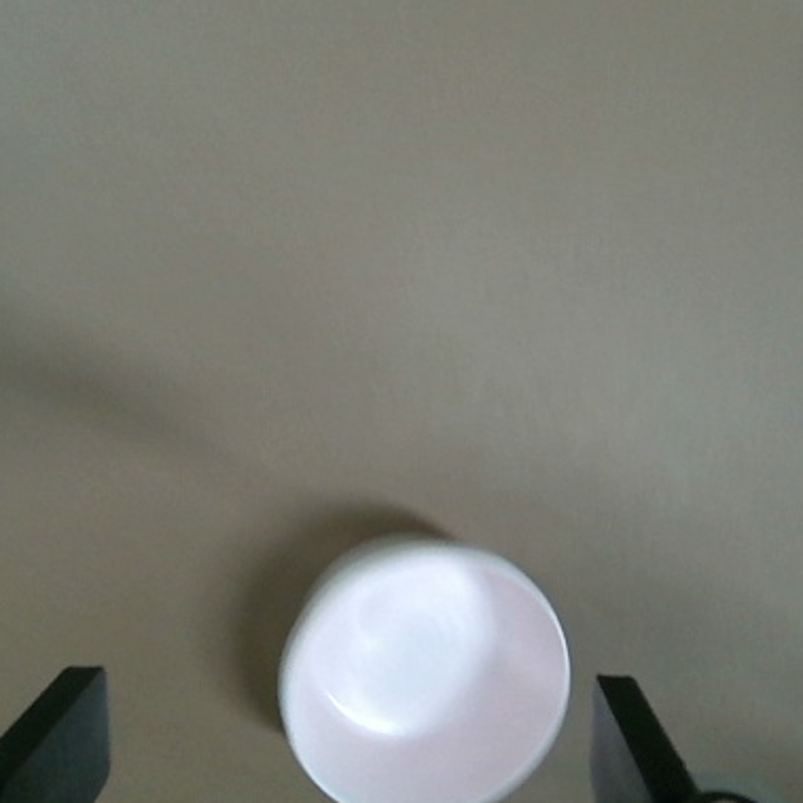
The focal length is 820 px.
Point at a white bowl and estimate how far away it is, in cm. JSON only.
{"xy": [426, 662], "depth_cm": 35.3}
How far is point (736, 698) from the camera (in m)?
0.416
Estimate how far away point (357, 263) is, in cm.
34.2
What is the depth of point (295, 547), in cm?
35.7
